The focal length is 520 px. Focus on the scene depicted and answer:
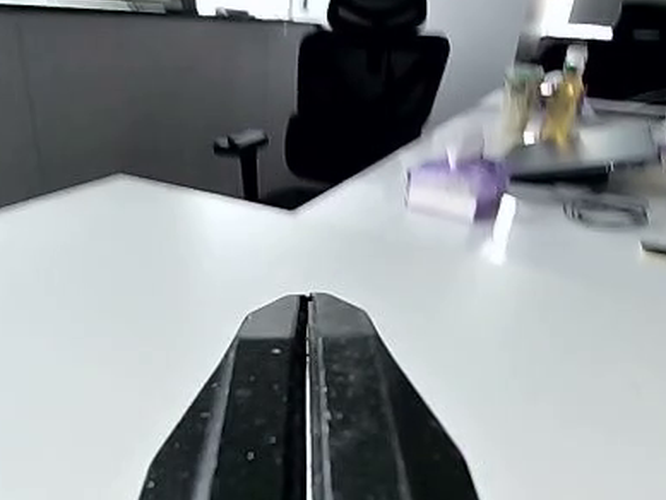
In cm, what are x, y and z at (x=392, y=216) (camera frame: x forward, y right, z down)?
(67.2, 7.6, -4.2)

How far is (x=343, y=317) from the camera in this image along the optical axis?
0.081 metres

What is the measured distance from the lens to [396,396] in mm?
65

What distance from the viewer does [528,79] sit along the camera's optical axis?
47.24 inches

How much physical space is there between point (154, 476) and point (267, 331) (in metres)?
0.027

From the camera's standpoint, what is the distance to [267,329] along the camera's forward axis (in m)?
0.077

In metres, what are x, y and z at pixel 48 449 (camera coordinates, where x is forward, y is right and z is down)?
(0.270, -0.156, 0.109)

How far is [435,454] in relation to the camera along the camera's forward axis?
0.194 feet

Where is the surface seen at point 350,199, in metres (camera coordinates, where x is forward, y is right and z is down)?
(0.719, 0.023, -0.069)

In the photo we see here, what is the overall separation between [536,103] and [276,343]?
127.0 cm

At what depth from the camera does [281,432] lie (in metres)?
0.059

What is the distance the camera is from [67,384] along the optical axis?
318mm

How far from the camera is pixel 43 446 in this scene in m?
0.272

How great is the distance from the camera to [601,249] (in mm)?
617
